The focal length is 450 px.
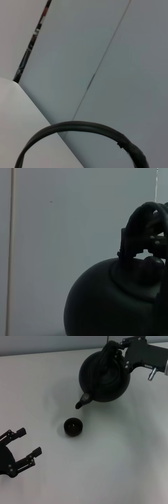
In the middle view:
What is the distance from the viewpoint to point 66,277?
0.733m

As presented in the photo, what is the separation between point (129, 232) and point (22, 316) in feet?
1.027

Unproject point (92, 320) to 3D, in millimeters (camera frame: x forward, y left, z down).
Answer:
(374, -7, 56)

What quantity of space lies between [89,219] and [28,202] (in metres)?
0.147

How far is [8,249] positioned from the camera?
629 mm

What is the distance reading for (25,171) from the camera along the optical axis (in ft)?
2.100

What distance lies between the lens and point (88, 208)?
2.501 feet

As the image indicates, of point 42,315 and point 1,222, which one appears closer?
point 1,222

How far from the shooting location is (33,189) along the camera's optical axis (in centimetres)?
65.5

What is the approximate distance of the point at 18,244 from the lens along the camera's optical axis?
2.106ft

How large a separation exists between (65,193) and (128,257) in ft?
1.101

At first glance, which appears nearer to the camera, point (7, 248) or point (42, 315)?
point (7, 248)

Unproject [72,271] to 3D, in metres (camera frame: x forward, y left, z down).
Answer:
(0.743, 0.018, 0.032)

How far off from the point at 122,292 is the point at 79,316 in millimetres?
42

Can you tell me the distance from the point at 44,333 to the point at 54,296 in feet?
0.188

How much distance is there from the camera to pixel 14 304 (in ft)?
2.125

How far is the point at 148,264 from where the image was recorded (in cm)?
38.7

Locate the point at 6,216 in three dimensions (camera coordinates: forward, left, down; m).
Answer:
(0.621, 0.102, -0.048)

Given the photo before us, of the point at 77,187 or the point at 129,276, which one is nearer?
the point at 129,276

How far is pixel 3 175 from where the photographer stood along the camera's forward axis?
0.610 m

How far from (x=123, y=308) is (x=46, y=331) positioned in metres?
0.361

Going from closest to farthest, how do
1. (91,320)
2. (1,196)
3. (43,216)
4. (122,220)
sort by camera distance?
(91,320) → (1,196) → (43,216) → (122,220)

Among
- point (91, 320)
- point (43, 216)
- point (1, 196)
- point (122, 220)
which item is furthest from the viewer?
point (122, 220)
